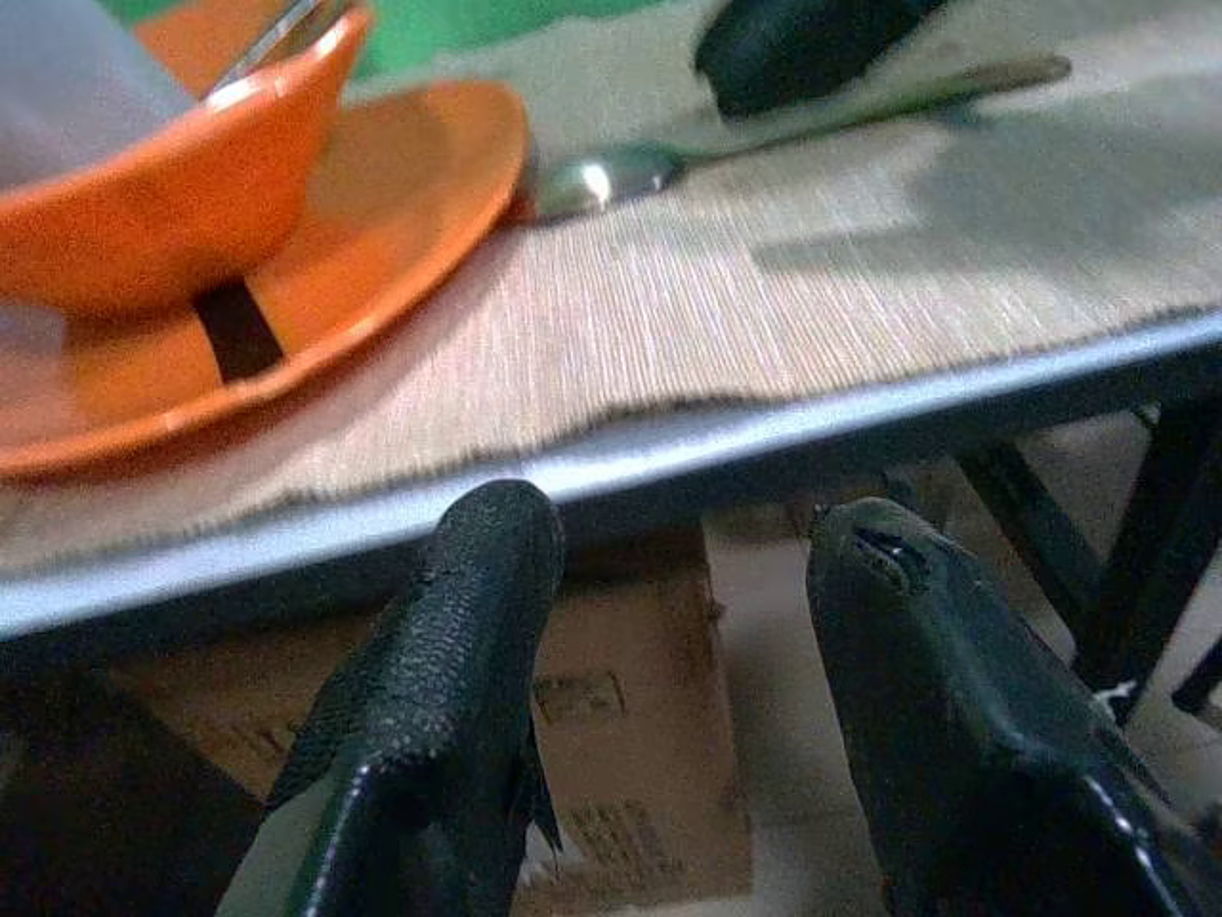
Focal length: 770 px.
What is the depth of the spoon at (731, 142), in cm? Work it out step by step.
Real span ~ 18.0 cm
Opposite edges: (513, 205), (1038, 55)
Span in the image = sqrt((1038 - 513)**2 + (205 - 55)**2) = 546 px
Depth = focal length * real span / span in the image = 770 * 18.0 / 546 = 25.4 cm
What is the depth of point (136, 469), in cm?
19.7
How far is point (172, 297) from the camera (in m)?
0.242
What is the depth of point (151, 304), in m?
0.243
